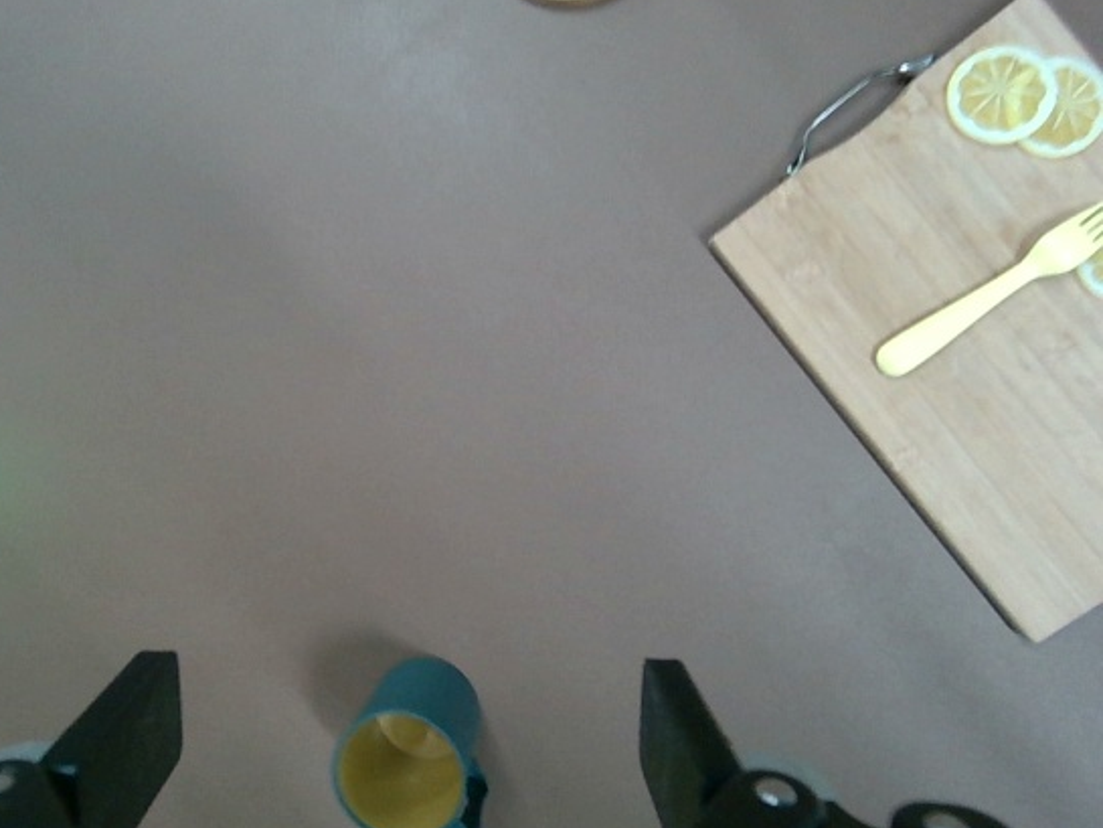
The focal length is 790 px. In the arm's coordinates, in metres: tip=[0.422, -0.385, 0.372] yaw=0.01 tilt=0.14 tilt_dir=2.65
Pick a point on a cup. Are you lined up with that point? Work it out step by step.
Cup: at (407, 778)
Going straight down, the gripper lands at: (515, 480)
Error right in the picture ≈ -0.072 m
Error up in the picture ≈ -0.193 m
Picture right, in the arm's axes = (cos(yaw), sin(yaw)) = (cos(0.01), sin(0.01)) = (1.000, 0.010)
Picture up, in the arm's axes = (-sin(yaw), cos(yaw)) = (-0.010, 1.000)
Move = error right · picture right + error up · picture up = -0.072 · (1.000, 0.010) + (-0.193) · (-0.010, 1.000) = (-0.070, -0.194) m
Goal = tip + move = (0.422, -0.385) + (-0.070, -0.194) = (0.352, -0.579) m
Length of the move = √((-0.070)² + (-0.194)²) = 0.206 m
Lined up (within 0.02 m)? 0.206 ≥ 0.02, so no
